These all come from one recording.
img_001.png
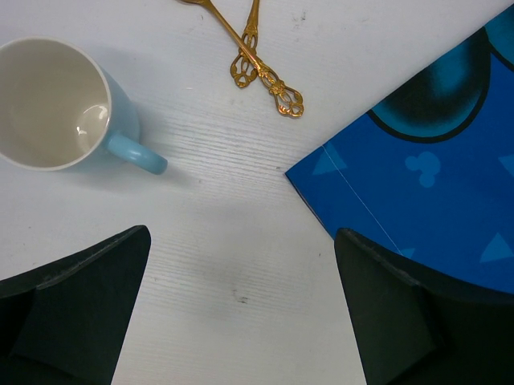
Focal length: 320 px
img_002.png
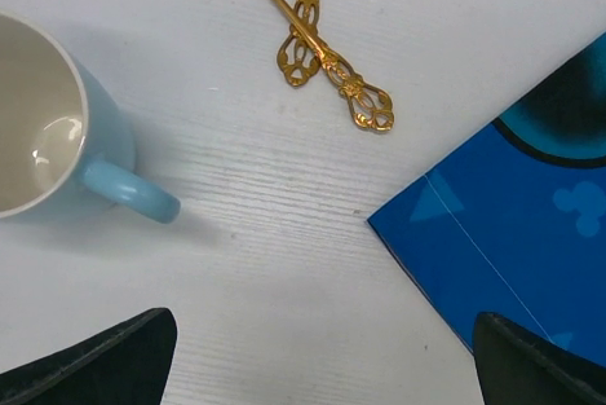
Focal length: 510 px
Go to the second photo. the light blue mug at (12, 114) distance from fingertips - 21.0 cm
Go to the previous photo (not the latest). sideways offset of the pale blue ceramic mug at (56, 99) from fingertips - 14.7 cm left
